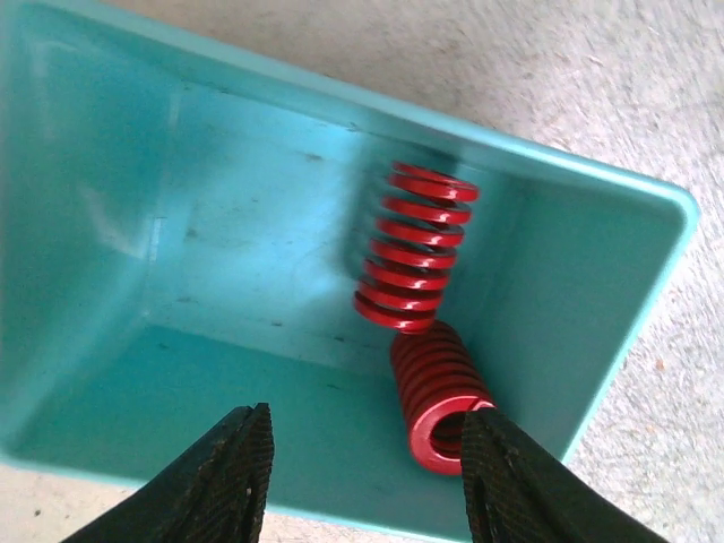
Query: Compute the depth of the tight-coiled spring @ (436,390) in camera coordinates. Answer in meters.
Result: 0.13
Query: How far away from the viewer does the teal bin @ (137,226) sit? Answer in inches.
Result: 6
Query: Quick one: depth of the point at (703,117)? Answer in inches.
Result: 6
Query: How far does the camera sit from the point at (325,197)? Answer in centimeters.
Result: 16
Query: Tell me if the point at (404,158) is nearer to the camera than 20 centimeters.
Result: Yes
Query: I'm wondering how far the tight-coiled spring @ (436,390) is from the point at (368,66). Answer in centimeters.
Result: 11
